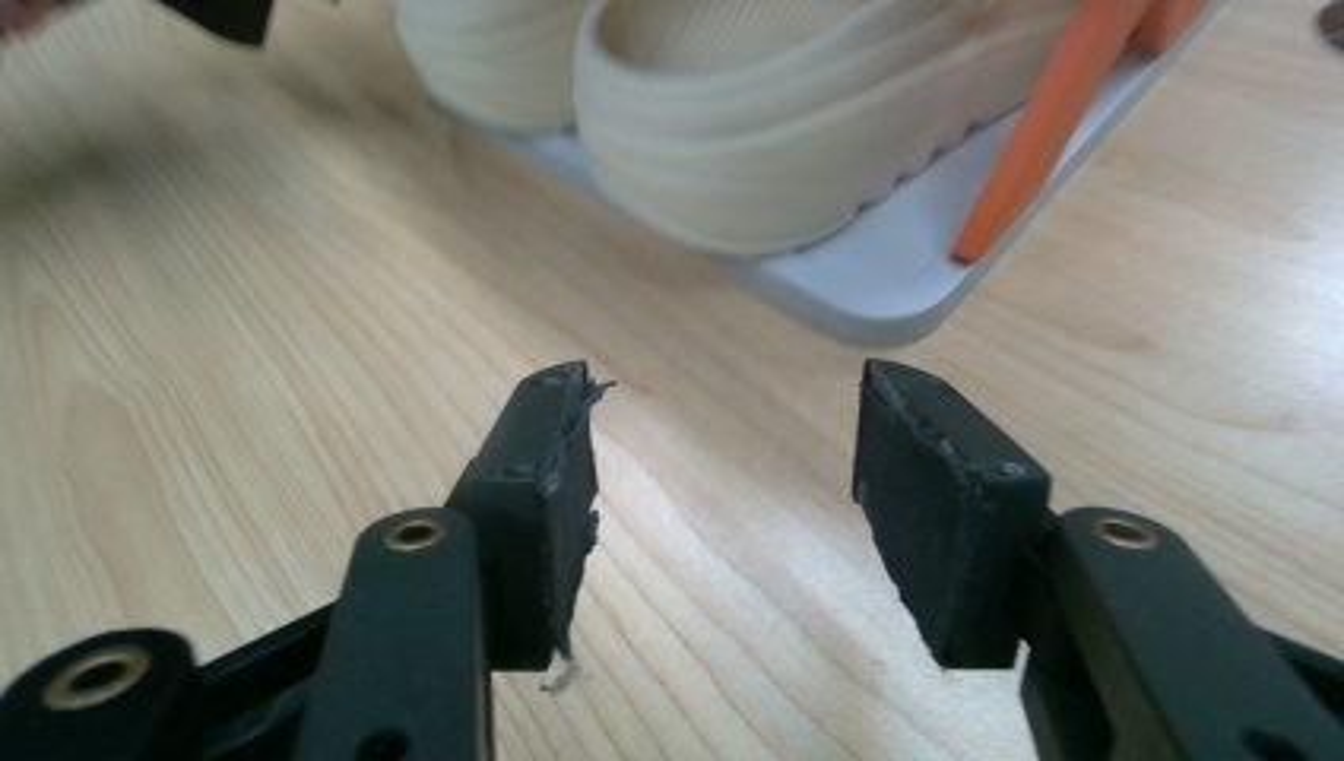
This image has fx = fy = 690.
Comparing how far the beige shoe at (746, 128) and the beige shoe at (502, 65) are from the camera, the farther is the beige shoe at (502, 65).
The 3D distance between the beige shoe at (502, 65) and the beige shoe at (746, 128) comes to 100 millimeters.
